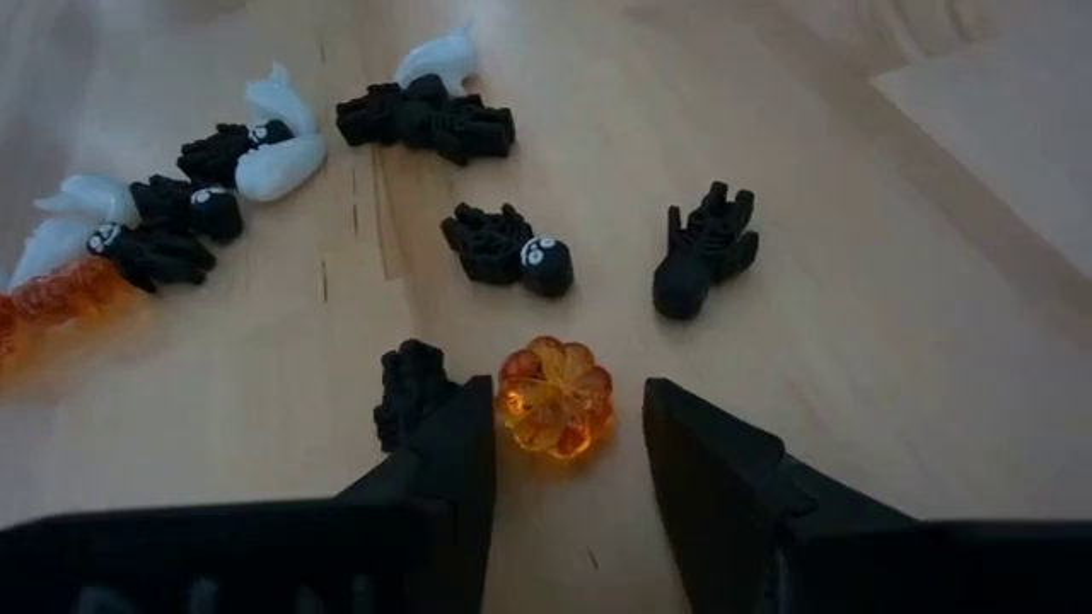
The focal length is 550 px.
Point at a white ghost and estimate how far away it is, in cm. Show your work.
Location: (446, 57)
Edges: (403, 59), (476, 59)
Size in the image = 476 - 403 = 73 px
True size ≈ 2.3 cm
Distance from the camera = focal length × true size / size in the image = 550 × 2.3 / 73 = 17.3 cm
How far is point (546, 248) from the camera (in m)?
0.121
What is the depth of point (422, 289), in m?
0.136
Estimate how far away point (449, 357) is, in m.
0.124
